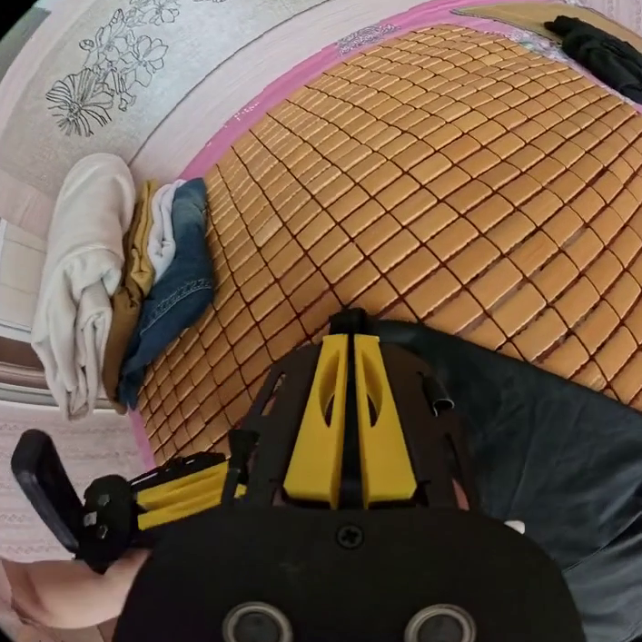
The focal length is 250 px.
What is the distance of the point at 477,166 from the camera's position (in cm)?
19.4

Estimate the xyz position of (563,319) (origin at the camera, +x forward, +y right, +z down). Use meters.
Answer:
(0.136, 0.183, -0.004)

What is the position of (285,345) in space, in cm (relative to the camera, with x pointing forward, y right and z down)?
(25.6, -3.6, 2.5)

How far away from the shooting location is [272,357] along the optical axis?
0.855ft

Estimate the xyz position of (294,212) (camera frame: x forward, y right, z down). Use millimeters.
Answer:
(292, -34, -130)

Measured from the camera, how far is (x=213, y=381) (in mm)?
300

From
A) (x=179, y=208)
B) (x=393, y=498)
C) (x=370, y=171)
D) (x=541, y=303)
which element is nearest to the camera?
(x=393, y=498)

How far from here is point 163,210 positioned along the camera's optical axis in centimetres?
35.1

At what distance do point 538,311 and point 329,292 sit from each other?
0.605ft

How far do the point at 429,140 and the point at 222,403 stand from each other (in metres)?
0.388

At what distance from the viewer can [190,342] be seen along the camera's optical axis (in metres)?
0.338

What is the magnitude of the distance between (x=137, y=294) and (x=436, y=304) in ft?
1.114

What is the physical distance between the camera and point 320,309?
0.804 ft

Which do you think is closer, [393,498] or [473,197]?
[393,498]

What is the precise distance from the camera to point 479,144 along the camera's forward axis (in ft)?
0.643

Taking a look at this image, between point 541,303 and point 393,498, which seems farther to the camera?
point 541,303

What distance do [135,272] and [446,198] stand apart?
37.1cm

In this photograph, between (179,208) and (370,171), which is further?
(179,208)

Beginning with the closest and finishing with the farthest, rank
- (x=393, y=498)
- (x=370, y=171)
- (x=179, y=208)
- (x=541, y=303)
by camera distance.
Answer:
1. (x=393, y=498)
2. (x=541, y=303)
3. (x=370, y=171)
4. (x=179, y=208)

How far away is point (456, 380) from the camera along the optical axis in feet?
0.554

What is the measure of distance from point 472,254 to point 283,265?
0.193m

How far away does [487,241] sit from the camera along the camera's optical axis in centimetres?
17.9

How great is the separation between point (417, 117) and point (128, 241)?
0.416 m
